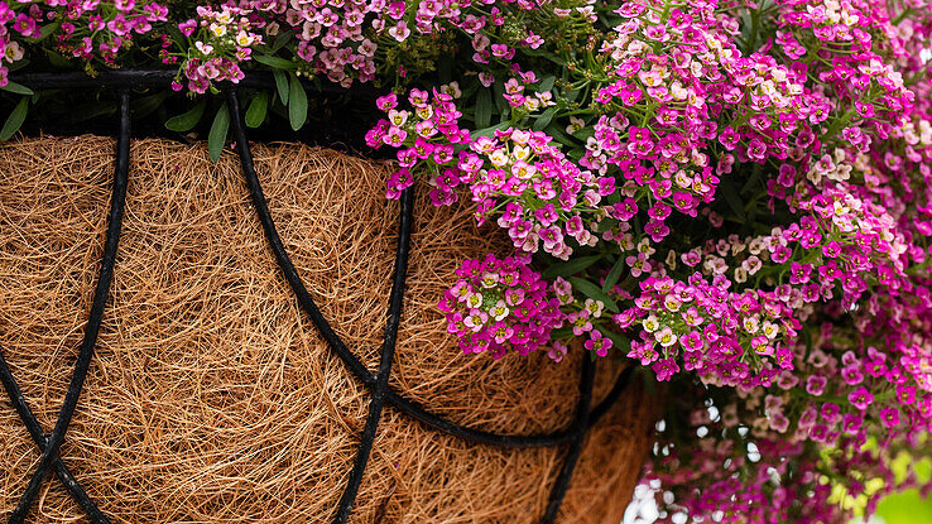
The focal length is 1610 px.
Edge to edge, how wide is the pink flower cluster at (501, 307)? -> 31mm.
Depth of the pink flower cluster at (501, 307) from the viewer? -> 407mm.
